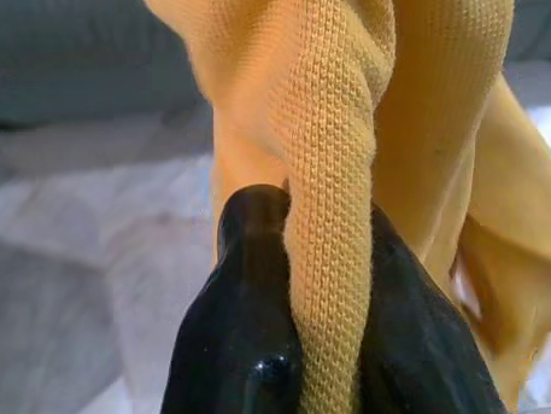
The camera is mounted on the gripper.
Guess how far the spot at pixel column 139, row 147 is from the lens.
Looking through the camera, the spot at pixel column 139, row 147 is about 97.0 centimeters away.

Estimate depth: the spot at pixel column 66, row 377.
The z-distance from the camera to the spot at pixel column 66, row 377 is 79.9 centimeters.

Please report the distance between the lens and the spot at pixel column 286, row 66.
The estimated depth of the spot at pixel column 286, row 66 from the camera is 6.5 centimeters.

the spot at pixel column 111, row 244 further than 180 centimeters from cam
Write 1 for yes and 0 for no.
0

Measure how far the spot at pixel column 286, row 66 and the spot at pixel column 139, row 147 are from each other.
In the real scene, the spot at pixel column 286, row 66 and the spot at pixel column 139, row 147 are separated by 95.0 centimeters, point to point.

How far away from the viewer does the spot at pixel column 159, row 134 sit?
Relative to the camera, the spot at pixel column 159, row 134 sits at a depth of 98.2 centimeters.

